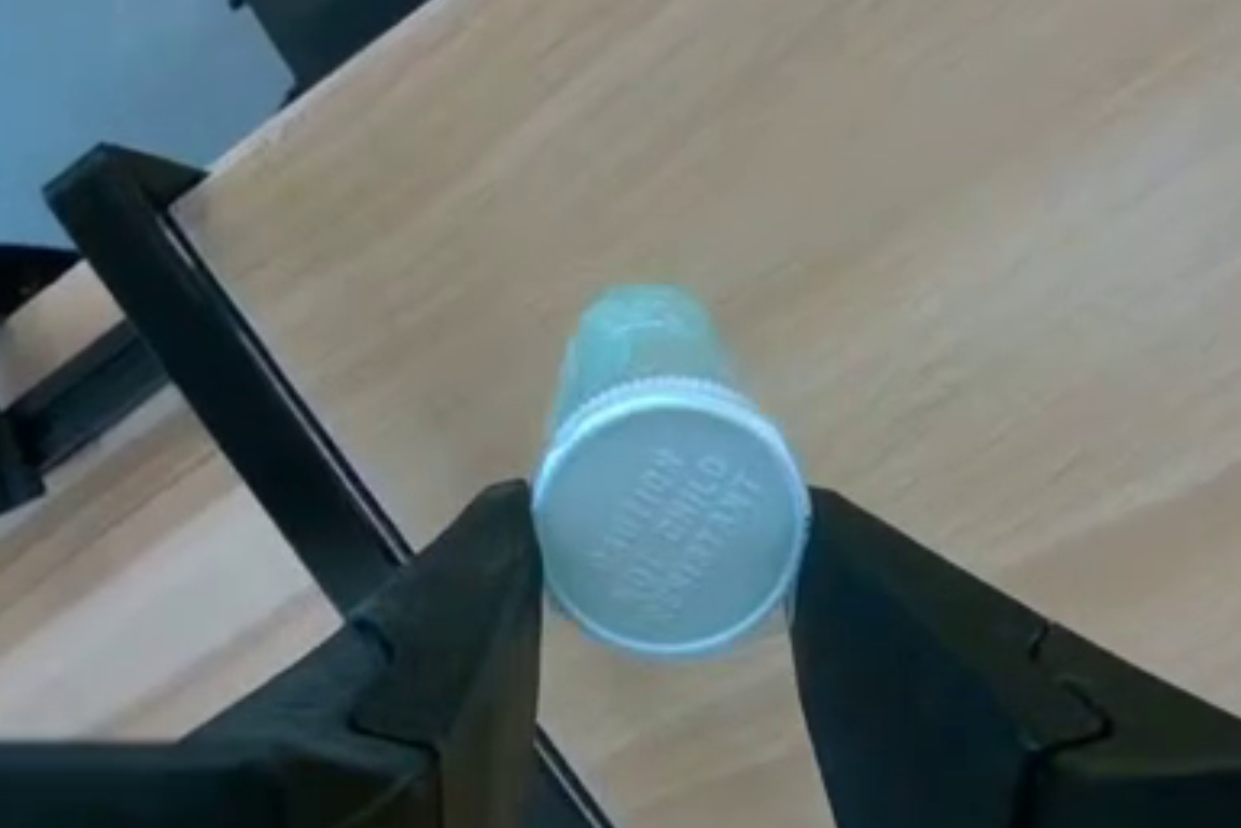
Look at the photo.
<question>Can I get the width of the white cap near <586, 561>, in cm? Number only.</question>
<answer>2.6</answer>
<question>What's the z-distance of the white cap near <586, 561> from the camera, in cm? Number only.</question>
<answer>10.0</answer>
